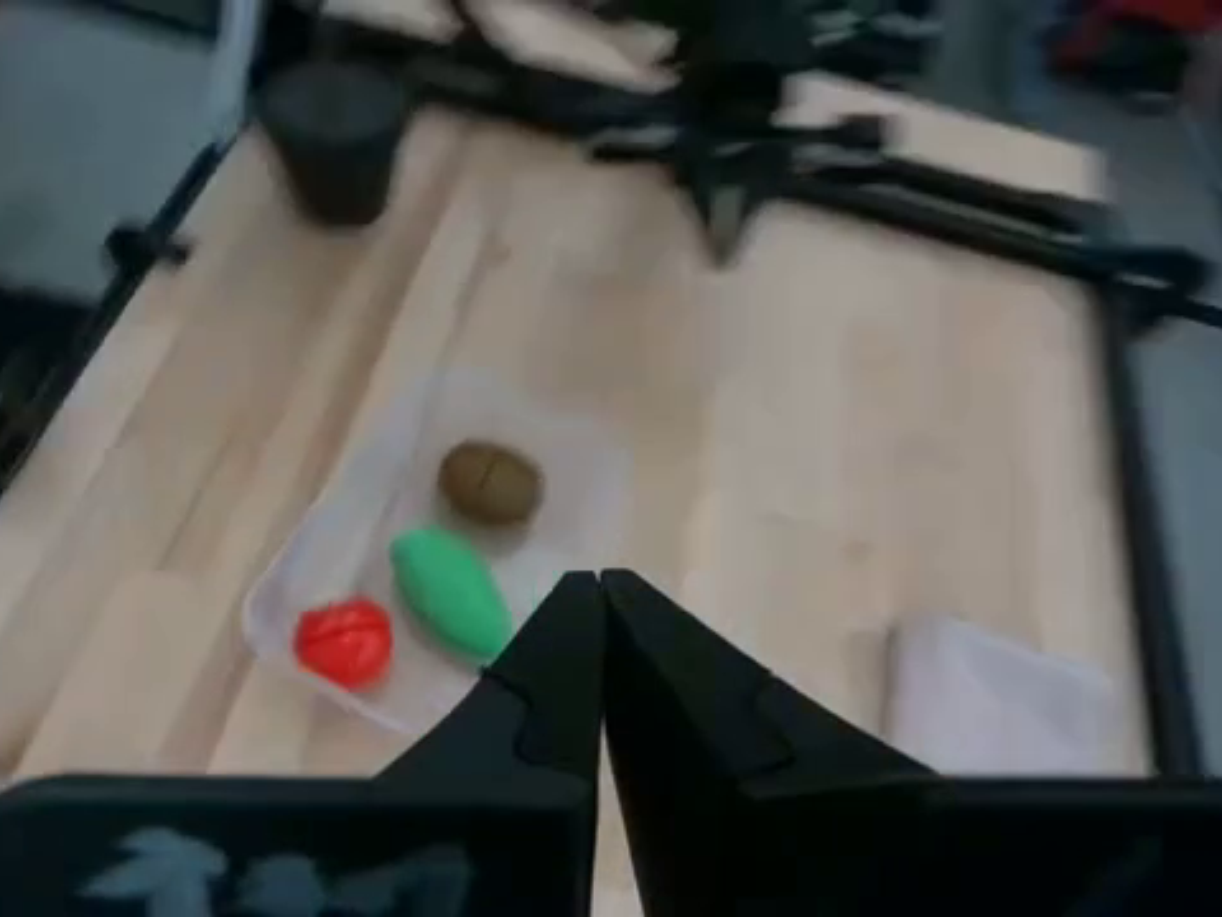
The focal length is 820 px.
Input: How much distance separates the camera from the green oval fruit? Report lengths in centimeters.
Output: roughly 45.1cm
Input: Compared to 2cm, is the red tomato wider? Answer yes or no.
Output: yes
